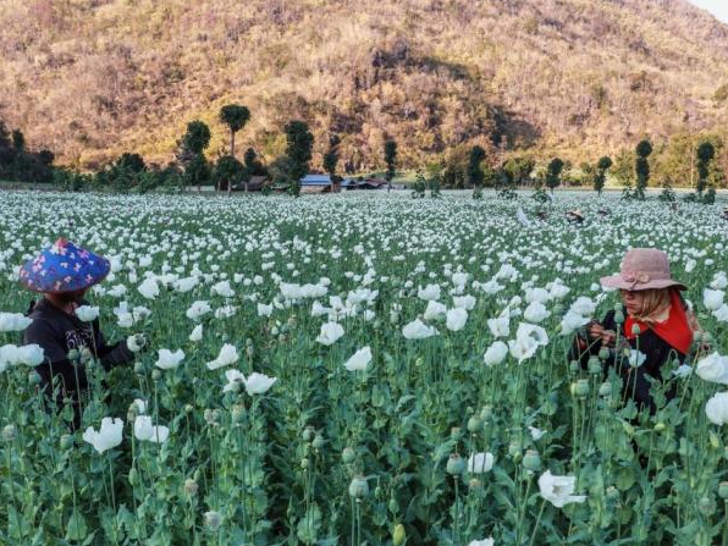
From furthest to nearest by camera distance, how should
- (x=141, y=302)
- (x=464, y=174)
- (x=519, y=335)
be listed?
(x=464, y=174) → (x=141, y=302) → (x=519, y=335)

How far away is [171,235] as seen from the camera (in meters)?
13.9

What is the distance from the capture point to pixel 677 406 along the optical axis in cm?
407

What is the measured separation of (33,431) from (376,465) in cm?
184

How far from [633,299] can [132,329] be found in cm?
390

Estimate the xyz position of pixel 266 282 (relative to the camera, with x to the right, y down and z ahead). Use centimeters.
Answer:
(-121, 12, 913)

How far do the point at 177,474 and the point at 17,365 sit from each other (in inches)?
81.7

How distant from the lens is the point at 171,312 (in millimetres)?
6074

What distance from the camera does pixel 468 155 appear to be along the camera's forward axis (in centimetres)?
7005

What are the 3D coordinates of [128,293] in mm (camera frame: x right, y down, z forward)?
(-2390, 211, 7438)

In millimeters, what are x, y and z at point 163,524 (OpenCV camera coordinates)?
(-785, 983, 2858)

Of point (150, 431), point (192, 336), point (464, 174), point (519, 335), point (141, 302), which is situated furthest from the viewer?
point (464, 174)

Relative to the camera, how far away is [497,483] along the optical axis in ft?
11.2

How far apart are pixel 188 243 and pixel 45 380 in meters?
5.76

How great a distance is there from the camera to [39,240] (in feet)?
45.1

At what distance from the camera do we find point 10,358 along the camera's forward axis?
146 inches

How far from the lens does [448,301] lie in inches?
290

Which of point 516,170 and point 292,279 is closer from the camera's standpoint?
point 292,279

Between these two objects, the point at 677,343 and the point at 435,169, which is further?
the point at 435,169

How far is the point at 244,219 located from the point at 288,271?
34.4 ft

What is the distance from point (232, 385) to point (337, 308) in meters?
1.90

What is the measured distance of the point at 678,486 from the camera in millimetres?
3030

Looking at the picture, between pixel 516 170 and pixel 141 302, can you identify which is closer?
pixel 141 302
